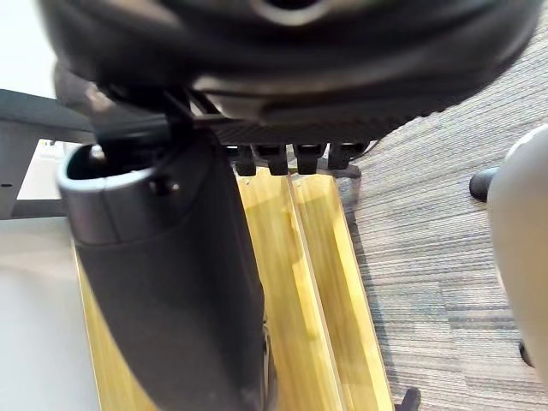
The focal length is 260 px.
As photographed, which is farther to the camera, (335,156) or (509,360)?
(509,360)

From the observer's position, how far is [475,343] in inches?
19.35

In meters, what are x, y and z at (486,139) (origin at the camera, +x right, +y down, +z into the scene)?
(0.379, -0.127, 0.472)

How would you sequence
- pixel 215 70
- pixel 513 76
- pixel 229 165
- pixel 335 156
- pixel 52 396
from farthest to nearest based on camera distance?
pixel 513 76, pixel 52 396, pixel 335 156, pixel 229 165, pixel 215 70

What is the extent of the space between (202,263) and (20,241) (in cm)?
40.7

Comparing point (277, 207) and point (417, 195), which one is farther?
point (417, 195)

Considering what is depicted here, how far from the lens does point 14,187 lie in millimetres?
228

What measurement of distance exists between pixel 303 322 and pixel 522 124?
1.657 ft

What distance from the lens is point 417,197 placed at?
54.4cm

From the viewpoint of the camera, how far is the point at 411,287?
0.556 meters

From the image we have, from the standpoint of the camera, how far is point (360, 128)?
6.1cm

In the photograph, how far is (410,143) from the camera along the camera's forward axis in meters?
0.548

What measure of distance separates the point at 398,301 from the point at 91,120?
25.40 inches

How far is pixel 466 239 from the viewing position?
0.496m

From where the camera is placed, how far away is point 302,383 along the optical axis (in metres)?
0.386

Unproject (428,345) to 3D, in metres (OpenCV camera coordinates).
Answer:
(0.311, 0.292, 0.540)

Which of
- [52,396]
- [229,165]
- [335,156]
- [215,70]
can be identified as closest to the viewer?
[215,70]

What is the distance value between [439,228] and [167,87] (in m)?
0.592

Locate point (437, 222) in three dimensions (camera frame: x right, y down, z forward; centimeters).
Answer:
(31.8, 3.0, 52.4)

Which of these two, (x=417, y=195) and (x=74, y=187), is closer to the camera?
(x=74, y=187)

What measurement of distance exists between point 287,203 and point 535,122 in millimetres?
448

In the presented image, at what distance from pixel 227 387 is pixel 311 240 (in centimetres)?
50.0

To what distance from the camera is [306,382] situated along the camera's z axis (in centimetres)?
38.5
